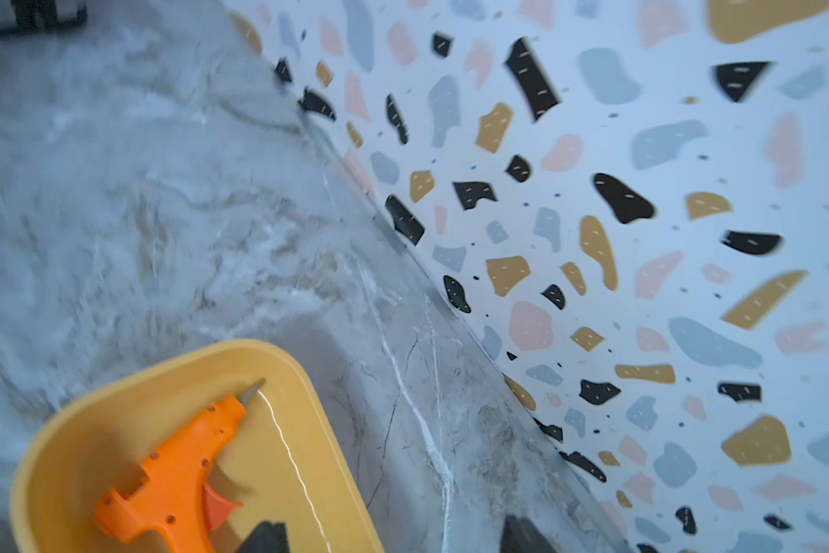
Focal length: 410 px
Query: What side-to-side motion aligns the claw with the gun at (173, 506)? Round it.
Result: My estimate is 0.14 m to the left.
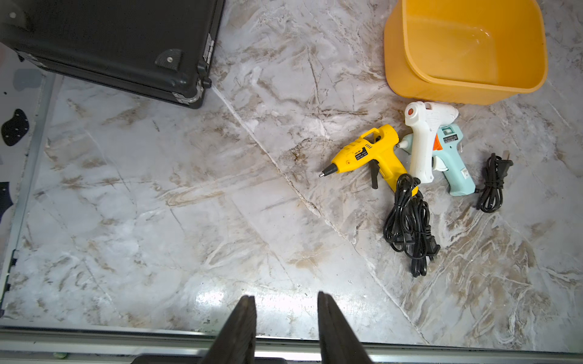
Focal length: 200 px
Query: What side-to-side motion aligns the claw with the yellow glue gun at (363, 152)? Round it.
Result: My estimate is 0.11 m to the right.
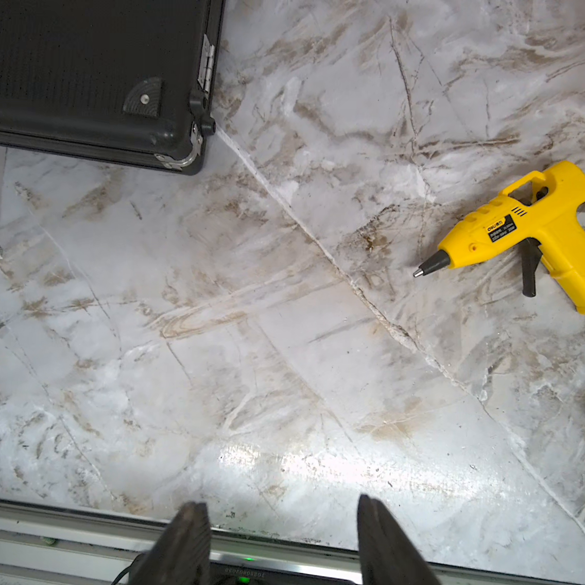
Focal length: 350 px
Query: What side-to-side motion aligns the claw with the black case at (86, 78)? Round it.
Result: My estimate is 0.14 m to the left.
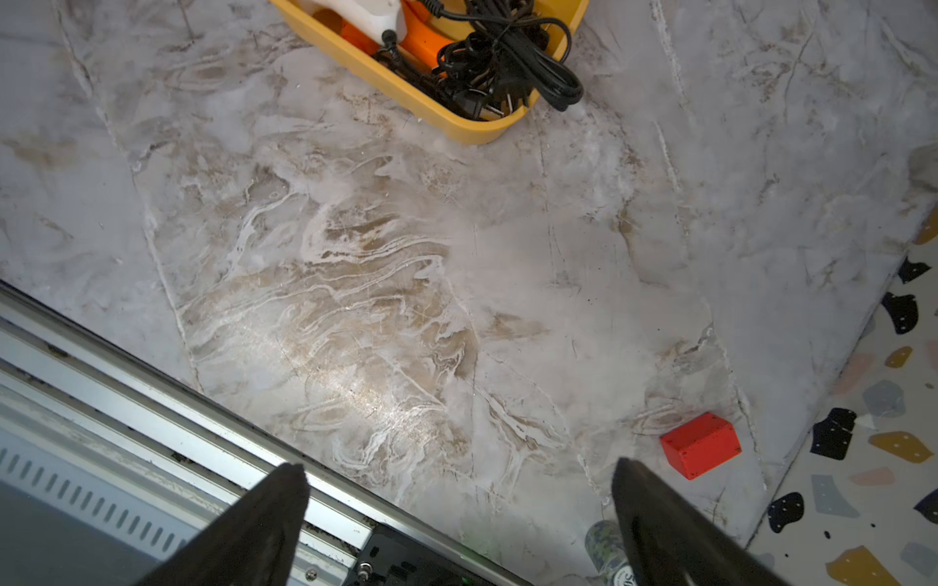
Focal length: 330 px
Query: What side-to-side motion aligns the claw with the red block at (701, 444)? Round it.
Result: My estimate is 0.22 m to the right.
